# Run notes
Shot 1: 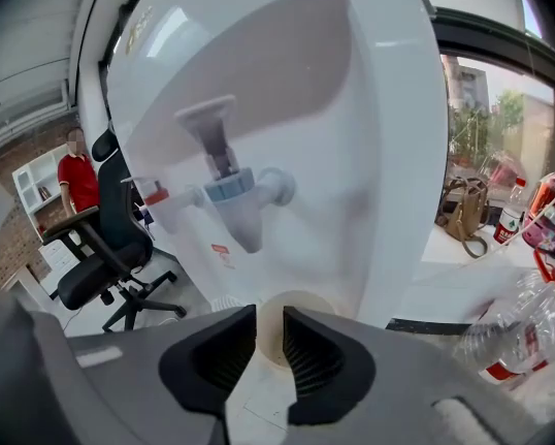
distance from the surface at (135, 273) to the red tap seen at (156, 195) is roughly 1828 mm
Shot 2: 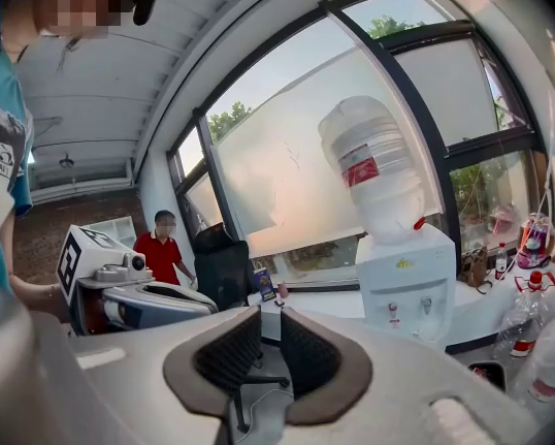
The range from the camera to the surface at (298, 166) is 1114 mm.
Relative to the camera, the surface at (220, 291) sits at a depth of 987 mm.
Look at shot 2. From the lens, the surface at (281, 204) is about 1251 mm away.
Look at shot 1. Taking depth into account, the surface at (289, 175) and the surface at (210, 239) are 139 mm apart.
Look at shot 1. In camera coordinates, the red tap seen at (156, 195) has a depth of 121 mm.
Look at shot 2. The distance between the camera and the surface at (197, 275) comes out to 1118 mm.
